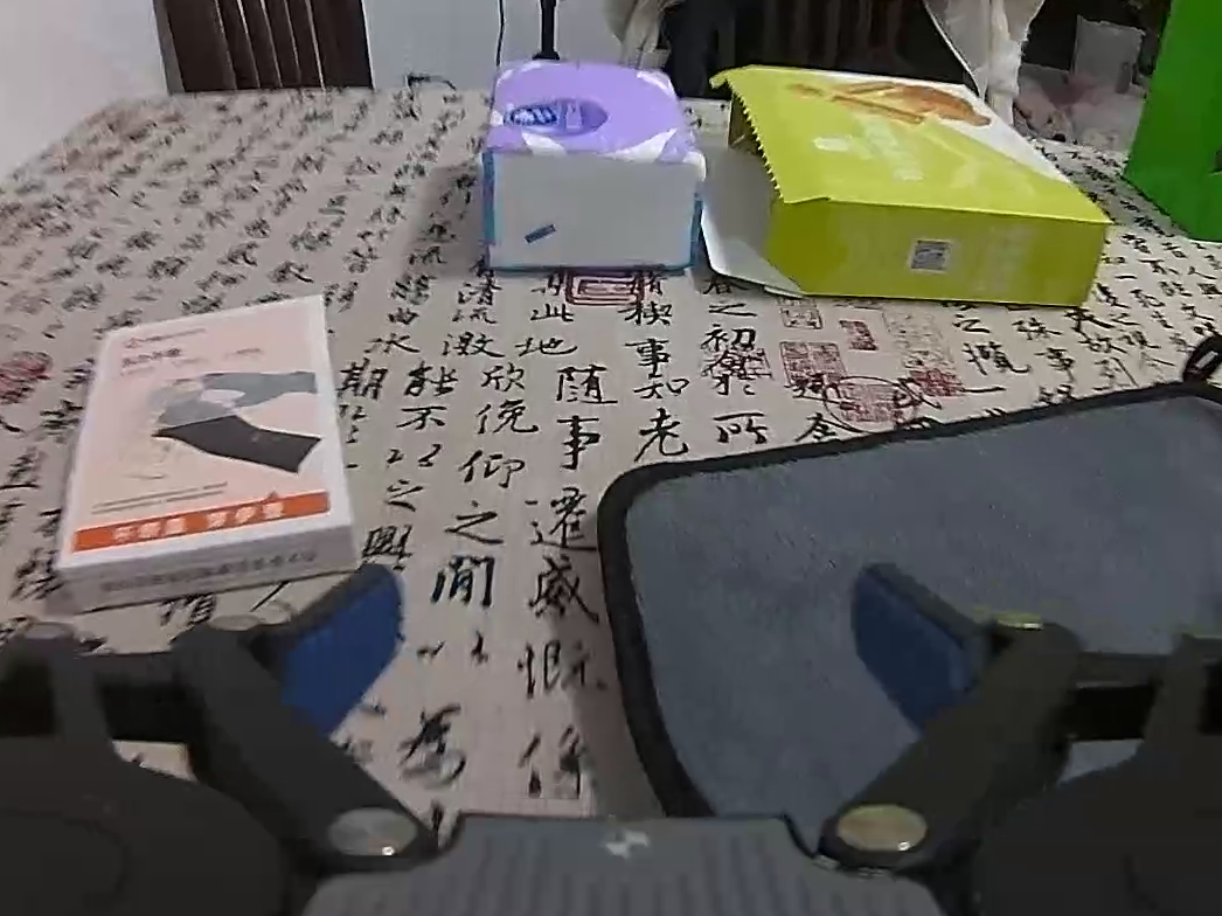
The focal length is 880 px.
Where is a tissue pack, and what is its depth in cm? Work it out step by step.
Position in the image: (589, 181)
Opposite edges: (481, 165), (705, 165)
Apparent span = 705 - 481 = 224 px
Real span ≈ 9.8 cm
Distance = focal length × real span / apparent span = 880 × 9.8 / 224 = 38.5 cm
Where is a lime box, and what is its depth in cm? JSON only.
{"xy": [904, 193], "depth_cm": 38.3}
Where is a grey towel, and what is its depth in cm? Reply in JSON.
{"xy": [1021, 520], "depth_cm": 26.9}
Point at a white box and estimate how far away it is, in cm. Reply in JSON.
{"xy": [209, 450], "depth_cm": 26.2}
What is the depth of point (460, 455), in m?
0.303
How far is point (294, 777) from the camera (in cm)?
6.4
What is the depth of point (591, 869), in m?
0.055
